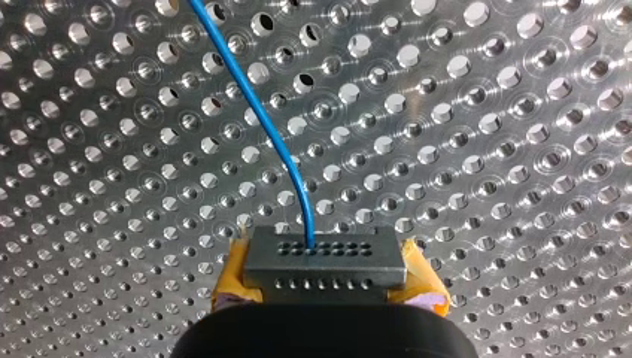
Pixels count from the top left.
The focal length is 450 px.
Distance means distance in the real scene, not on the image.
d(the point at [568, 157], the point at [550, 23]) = 5.8 centimetres
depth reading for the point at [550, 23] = 16.6 centimetres
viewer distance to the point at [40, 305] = 30.0 centimetres
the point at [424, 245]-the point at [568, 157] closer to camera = the point at [568, 157]
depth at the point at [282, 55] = 18.8 centimetres
